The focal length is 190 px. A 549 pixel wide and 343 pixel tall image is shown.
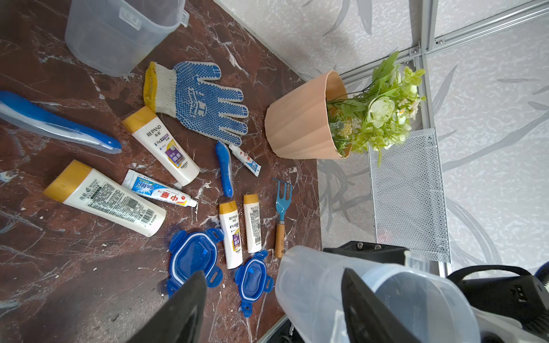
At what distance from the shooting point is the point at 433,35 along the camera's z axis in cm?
55.9

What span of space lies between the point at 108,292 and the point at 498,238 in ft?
2.896

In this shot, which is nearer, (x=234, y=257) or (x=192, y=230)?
(x=192, y=230)

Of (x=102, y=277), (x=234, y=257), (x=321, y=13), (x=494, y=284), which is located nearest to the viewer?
(x=494, y=284)

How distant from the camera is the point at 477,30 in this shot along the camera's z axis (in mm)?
558

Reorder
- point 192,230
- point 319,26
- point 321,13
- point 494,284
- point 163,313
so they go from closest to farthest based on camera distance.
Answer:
point 163,313, point 494,284, point 192,230, point 321,13, point 319,26

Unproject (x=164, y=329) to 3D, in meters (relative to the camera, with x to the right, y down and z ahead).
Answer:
(-0.035, 0.048, 0.062)

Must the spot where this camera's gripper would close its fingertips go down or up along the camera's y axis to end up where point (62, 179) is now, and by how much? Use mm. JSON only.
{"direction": "up", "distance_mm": 41}

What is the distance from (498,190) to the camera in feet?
1.762

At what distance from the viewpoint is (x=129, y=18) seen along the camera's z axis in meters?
0.166

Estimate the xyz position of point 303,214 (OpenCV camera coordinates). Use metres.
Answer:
(0.105, 0.139, 0.657)

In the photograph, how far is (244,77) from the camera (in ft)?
1.560

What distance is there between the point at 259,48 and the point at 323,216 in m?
0.614

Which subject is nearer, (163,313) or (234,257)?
(163,313)

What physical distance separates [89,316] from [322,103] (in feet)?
1.512

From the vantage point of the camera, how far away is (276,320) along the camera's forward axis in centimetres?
49.1

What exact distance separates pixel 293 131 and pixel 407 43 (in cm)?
53.8

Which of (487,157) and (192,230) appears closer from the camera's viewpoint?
(192,230)

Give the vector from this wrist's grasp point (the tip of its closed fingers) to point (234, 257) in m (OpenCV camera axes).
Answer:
(-0.074, 0.105, 0.274)

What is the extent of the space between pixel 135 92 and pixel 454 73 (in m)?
0.854

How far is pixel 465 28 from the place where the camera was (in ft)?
1.856

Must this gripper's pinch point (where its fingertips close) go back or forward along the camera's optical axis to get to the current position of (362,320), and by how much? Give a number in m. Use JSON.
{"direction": "back", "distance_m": 0.021}

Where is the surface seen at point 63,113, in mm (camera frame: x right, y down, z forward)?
(-244, -63, 223)

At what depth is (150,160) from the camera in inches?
11.55

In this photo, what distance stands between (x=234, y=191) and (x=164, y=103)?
20.2cm

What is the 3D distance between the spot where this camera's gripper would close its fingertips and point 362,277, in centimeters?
5.3

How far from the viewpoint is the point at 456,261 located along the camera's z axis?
1.905ft
